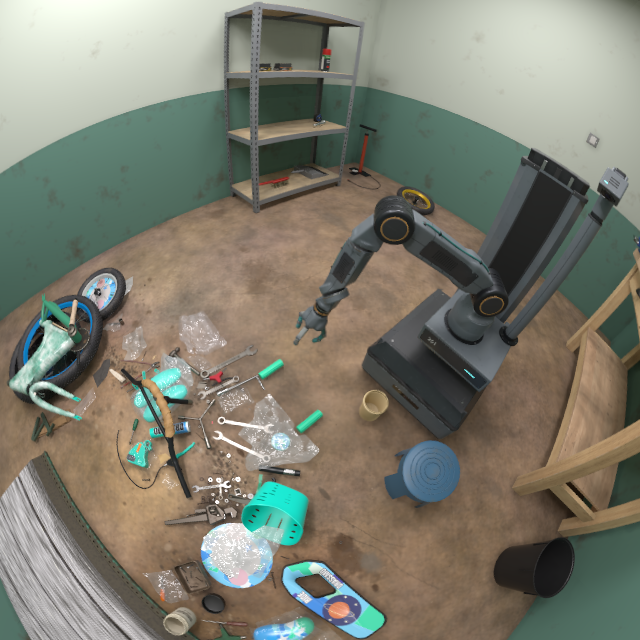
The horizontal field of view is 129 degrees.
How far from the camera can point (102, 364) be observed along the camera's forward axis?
1.10 metres

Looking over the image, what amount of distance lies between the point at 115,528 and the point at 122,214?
6.125ft

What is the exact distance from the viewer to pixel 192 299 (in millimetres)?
1412

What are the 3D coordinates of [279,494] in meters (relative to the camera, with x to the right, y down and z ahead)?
(-0.127, 0.545, 0.770)

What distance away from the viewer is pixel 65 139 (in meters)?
0.93

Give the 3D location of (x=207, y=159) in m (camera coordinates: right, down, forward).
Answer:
(-0.833, -1.188, 1.767)

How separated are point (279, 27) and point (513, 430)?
2.93m

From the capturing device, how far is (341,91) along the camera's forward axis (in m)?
2.05

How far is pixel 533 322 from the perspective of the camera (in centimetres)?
156.0

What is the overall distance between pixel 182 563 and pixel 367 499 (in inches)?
28.75

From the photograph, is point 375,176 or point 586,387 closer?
point 586,387

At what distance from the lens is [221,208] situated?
2003 millimetres

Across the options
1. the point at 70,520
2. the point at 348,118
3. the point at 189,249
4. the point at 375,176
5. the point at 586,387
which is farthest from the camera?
the point at 375,176

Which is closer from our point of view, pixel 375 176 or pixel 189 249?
pixel 189 249

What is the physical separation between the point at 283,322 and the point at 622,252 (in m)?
2.52

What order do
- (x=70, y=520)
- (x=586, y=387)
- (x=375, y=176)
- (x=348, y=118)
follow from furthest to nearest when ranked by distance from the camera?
1. (x=375, y=176)
2. (x=348, y=118)
3. (x=586, y=387)
4. (x=70, y=520)

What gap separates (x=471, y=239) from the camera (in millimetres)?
2087

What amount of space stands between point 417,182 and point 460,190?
46.1 centimetres

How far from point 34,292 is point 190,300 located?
1.36 metres

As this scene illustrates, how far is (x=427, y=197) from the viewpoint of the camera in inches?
90.70

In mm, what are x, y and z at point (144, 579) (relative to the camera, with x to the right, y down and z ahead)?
(-637, 942, 580)

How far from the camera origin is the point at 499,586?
24.54 inches

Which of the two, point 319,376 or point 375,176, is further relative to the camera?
point 375,176
